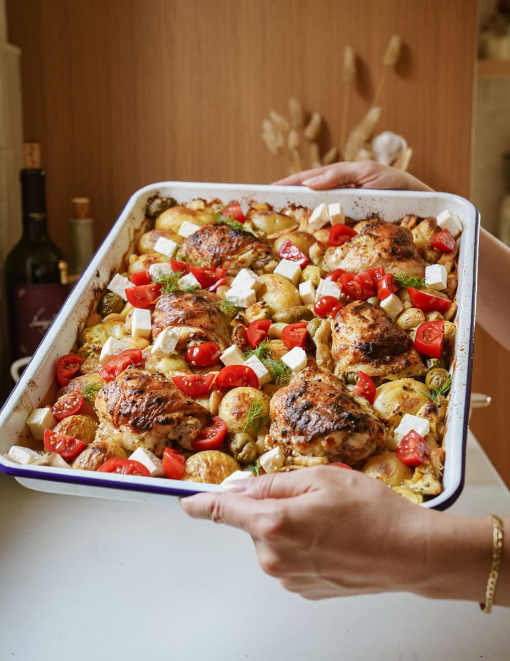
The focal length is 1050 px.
| the wine bottle located at (33, 265) range from camera | 126.9 centimetres |
| distance from camera to the wine bottle label | 127.4 centimetres |
| camera-nearest of the gold bracelet and the surface at (89, 355) | The gold bracelet |
| the surface at (415, 25)/the cherry tomato half located at (124, 467) closer to camera | The cherry tomato half located at (124, 467) |
